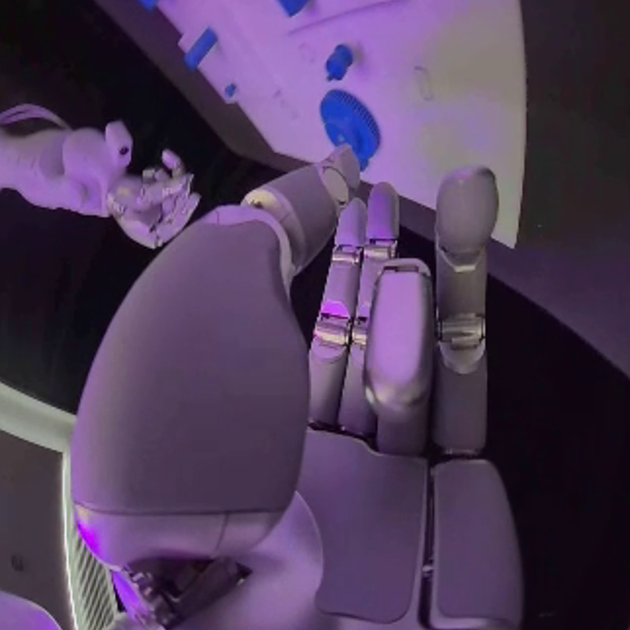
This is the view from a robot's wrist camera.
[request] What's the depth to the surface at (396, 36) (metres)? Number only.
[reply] 0.11
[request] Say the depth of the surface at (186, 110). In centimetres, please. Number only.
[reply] 72
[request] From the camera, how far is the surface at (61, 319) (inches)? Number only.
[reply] 35
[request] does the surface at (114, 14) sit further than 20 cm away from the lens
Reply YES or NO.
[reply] YES
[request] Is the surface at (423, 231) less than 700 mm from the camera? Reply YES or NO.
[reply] YES
